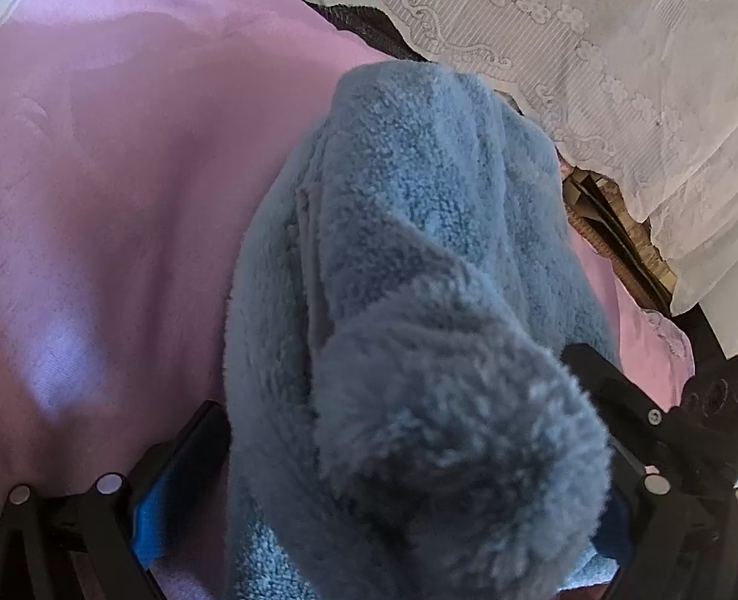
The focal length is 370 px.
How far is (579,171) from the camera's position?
0.547 m

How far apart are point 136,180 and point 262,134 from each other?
0.080 metres

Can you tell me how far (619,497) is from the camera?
0.061 meters

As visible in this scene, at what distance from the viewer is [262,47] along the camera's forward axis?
21.2 cm

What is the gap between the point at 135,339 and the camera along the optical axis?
0.286ft

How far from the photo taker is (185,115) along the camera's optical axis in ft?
0.452

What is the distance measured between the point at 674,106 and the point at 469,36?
347 millimetres

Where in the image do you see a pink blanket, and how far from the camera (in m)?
(83, 177), 0.088 m

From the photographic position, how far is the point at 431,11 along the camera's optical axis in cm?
38.0

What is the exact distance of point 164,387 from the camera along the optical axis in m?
0.088

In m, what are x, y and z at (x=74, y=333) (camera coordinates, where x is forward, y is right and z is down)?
(0.073, -0.075, 0.008)

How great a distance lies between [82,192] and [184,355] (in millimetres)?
62

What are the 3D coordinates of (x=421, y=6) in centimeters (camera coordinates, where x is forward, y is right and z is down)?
(37.4, 6.4, -38.6)

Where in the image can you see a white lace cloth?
(597, 26)

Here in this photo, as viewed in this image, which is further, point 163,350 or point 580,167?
point 580,167

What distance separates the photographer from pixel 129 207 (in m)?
0.101

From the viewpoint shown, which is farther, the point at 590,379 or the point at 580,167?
the point at 580,167

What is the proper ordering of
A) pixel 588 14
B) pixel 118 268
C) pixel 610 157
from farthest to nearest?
pixel 610 157 → pixel 588 14 → pixel 118 268

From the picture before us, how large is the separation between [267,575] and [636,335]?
0.521 meters
